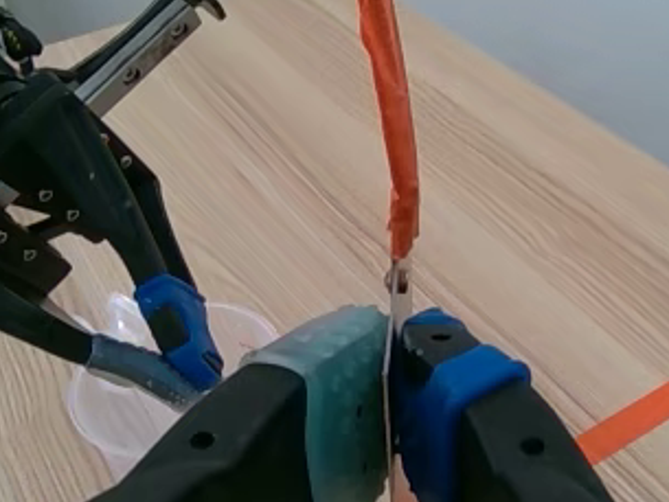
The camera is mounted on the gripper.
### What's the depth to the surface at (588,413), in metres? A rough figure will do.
0.44 metres.

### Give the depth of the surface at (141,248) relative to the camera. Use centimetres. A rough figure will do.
24 centimetres.

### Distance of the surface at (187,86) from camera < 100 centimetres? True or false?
True.

